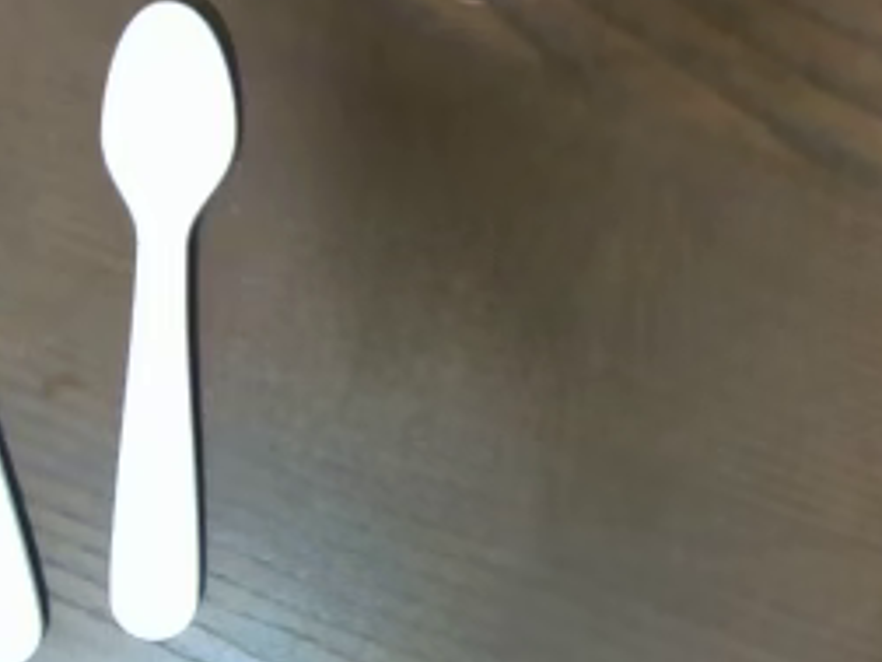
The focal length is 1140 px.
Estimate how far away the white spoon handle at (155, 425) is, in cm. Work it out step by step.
Physical span ~ 10.7 cm
Edge pixels: (155, 229), (155, 639)
Span in the image = 639 - 229 = 410 px
Distance = focal length * physical span / span in the image = 1140 * 10.7 / 410 = 29.8 cm
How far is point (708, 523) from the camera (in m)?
0.314
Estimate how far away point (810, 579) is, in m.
0.317
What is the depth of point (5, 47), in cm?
29.4
